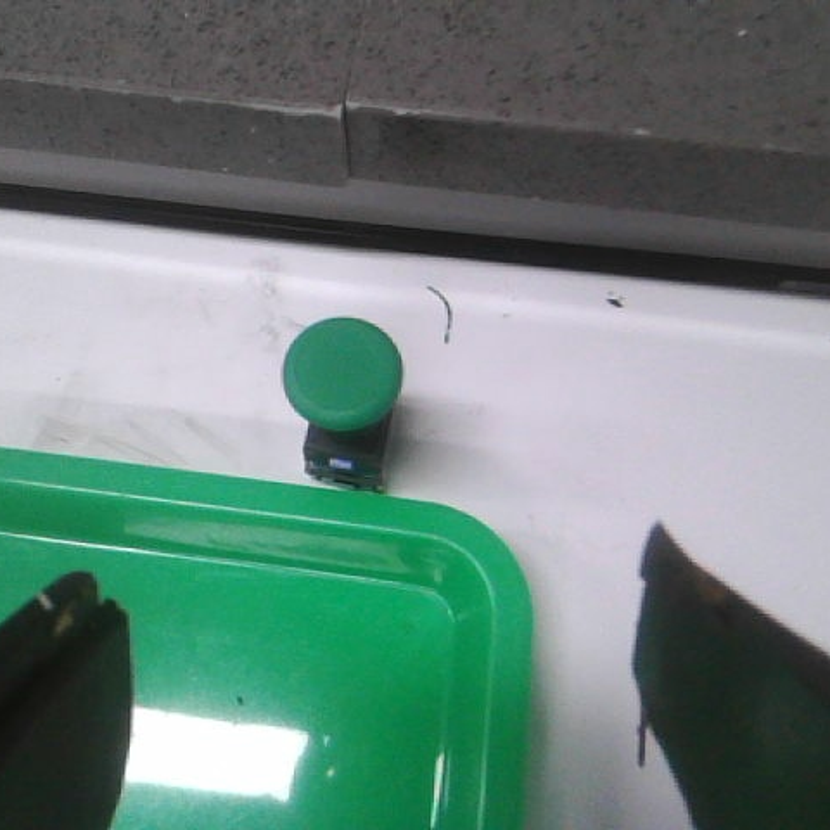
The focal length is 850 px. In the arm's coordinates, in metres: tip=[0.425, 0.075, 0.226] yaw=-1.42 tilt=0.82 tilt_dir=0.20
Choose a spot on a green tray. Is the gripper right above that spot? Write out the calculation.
Green tray: at (332, 640)
Where the gripper would land: (413, 745)
Gap right in the picture ≈ -0.026 m
Gap up in the picture ≈ 0.034 m
Picture right, in the arm's axes = (cos(yaw), sin(yaw)) = (cos(-1.42), sin(-1.42)) = (0.150, -0.989)
Picture up, in the arm's axes = (-sin(yaw), cos(yaw)) = (0.989, 0.150)
Move = gap right × picture right + gap up × picture up = -0.026 × (0.150, -0.989) + 0.034 × (0.989, 0.150) = (0.030, 0.031) m
New position = tip + move = (0.425, 0.075) + (0.030, 0.031) = (0.455, 0.106) m
Length of the move = √(0.030² + 0.031²) = 0.043 m
Lined up (within 0.02 m)? 0.043 ≥ 0.02, so no
